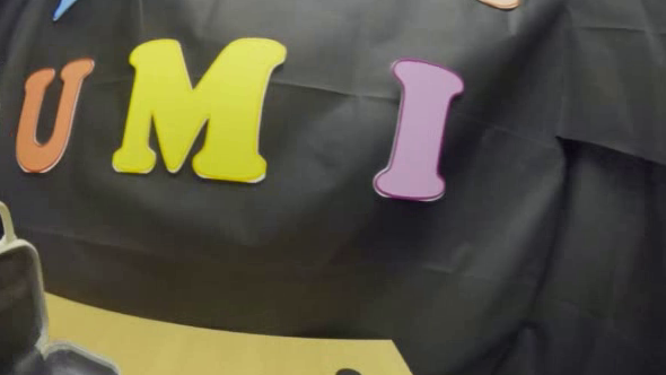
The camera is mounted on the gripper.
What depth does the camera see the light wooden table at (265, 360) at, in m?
approx. 0.661 m
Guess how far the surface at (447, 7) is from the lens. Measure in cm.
approx. 76.2 cm
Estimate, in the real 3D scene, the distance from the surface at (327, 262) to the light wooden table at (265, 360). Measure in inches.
approx. 10.6 in
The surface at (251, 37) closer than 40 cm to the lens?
nope
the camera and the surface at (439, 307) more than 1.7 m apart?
nope
